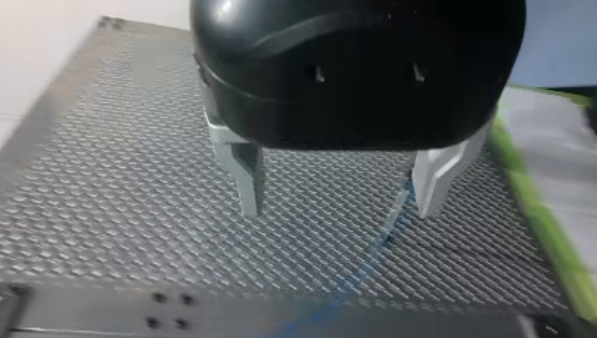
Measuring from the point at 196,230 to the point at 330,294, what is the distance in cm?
18.6

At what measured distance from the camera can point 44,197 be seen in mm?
570

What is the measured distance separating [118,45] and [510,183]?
2.531 ft

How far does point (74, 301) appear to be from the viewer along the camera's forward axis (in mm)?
470

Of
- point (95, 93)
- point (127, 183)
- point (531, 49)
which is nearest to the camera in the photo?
point (127, 183)

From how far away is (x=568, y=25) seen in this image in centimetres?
114.0

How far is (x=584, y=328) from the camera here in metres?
0.555

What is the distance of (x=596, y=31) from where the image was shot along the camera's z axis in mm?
1136

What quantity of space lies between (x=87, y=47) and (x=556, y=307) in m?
0.887

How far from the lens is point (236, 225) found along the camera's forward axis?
1.933 ft

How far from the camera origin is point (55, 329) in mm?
444

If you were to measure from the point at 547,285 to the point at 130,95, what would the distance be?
704 mm

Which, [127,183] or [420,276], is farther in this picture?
[127,183]

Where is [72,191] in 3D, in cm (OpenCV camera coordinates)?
(-29.1, 2.9, 58.6)

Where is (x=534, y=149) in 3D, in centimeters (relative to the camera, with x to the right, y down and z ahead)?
(45.9, -3.7, 86.6)

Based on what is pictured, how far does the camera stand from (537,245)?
65.8 cm

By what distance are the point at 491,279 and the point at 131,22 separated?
857 mm

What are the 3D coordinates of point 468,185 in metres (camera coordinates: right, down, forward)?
(0.282, 0.027, 0.741)

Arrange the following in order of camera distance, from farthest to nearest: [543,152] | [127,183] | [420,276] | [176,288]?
1. [543,152]
2. [127,183]
3. [420,276]
4. [176,288]

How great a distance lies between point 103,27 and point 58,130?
1.160 feet

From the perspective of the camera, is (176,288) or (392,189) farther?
(392,189)

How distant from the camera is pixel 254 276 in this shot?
1.743 ft

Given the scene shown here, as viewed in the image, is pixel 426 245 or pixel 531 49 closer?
pixel 426 245
